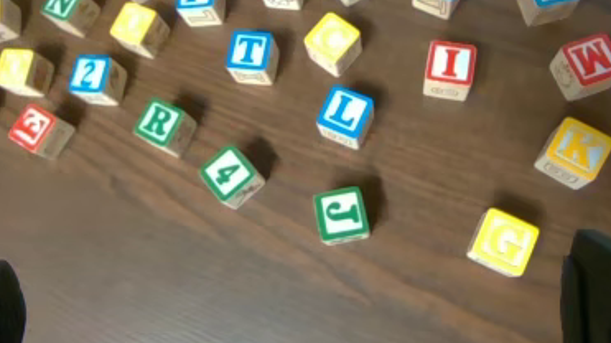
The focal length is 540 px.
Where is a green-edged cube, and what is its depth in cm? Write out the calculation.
Location: (343, 223)
Opposite edges: (336, 190), (347, 241)
Apparent span = sqrt((347 - 336)^2 + (241 - 190)^2) = 52 px
Real span ≈ 3.2 cm
Depth = focal length * real span / apparent span = 540 * 3.2 / 52 = 33.2 cm
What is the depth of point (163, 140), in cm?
37.8
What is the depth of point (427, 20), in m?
0.401
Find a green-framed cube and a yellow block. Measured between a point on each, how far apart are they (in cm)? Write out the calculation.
Green-framed cube: pixel (163, 127), depth ≈ 38.1 cm
Yellow block: pixel (504, 241), depth ≈ 31.2 cm
Difference across the image ≈ 22.3 cm
Depth difference = 38.1 - 31.2 = 6.9 cm
Distance = sqrt(difference across the image^2 + depth difference^2) = sqrt(22.3^2 + 6.9^2) = 23.3 cm
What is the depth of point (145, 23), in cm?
41.5
